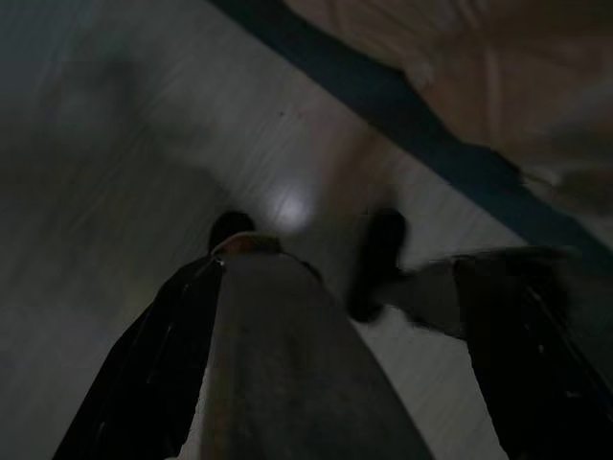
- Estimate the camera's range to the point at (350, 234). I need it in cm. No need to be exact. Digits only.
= 60
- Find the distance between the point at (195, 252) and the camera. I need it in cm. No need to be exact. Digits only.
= 56
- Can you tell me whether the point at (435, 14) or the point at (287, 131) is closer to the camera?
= point at (435, 14)
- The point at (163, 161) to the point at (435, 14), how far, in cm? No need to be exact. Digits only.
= 41
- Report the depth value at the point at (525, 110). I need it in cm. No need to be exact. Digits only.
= 27
